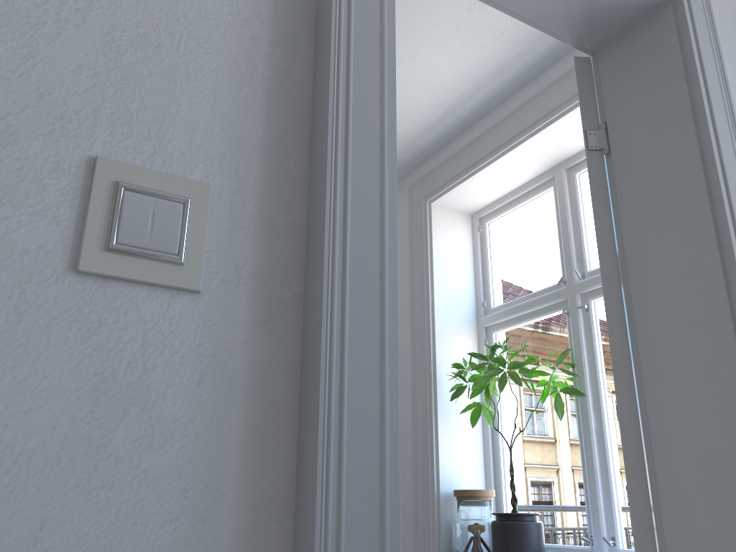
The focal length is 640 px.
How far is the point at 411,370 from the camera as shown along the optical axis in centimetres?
347

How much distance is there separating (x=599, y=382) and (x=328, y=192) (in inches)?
94.1

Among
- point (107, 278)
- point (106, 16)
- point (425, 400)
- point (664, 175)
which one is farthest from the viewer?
point (425, 400)

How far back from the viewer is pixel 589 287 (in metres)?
2.92

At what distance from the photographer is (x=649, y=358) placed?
4.25ft

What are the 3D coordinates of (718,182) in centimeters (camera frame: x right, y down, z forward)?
(68, -19, 124)

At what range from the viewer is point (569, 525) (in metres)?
2.84

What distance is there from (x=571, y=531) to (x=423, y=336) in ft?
3.87

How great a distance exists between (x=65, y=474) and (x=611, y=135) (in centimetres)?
135

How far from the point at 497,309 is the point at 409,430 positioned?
810mm

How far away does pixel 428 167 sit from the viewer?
3.71 m

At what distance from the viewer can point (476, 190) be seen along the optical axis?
3491 mm

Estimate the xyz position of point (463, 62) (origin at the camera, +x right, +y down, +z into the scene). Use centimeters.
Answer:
(44, -100, 293)

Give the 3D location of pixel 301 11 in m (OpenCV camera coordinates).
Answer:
(-0.09, -0.37, 0.87)

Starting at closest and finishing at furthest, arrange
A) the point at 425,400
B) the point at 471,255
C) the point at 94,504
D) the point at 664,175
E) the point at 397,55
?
the point at 94,504, the point at 664,175, the point at 397,55, the point at 425,400, the point at 471,255

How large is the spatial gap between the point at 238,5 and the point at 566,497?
2679 millimetres

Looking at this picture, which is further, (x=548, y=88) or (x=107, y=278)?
(x=548, y=88)

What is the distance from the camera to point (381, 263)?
76 centimetres

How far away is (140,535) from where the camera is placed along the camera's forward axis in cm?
59

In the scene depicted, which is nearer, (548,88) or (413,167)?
(548,88)

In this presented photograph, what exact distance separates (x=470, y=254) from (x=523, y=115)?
0.92m

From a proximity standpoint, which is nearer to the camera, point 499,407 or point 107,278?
point 107,278

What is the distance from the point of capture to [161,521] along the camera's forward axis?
0.60m
